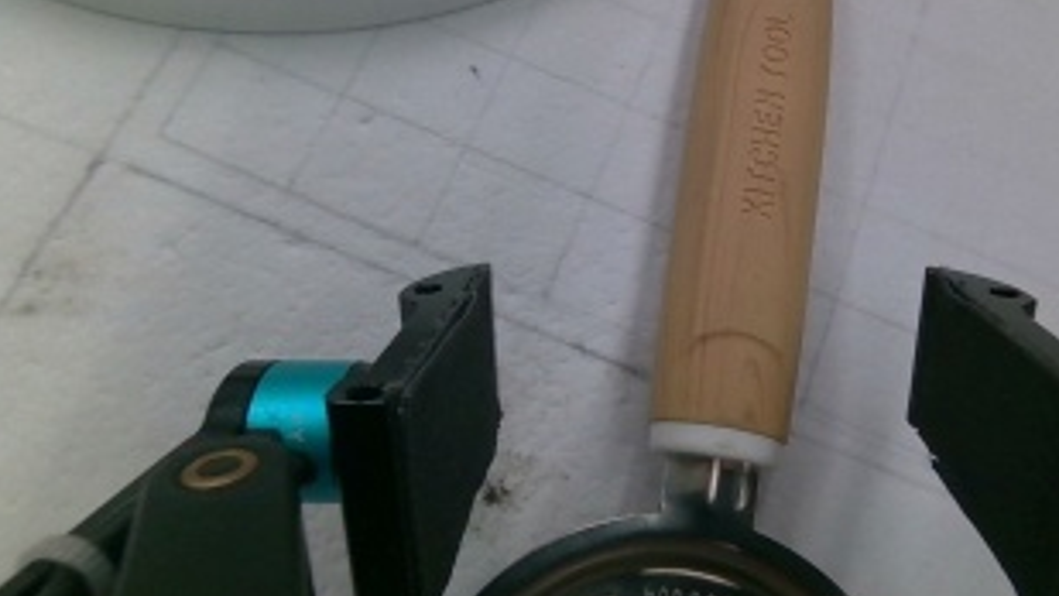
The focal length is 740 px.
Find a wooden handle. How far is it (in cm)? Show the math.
Location: (738, 282)
Endpoints: (687, 143), (820, 159)
Apparent size = √((820 − 687)² + (159 − 143)²) = 134 px
True size ≈ 2.1 cm
Depth = focal length × true size / apparent size = 740 × 2.1 / 134 = 11.6 cm
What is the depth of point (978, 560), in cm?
12.2
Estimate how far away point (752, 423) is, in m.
0.105
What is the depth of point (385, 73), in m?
0.132
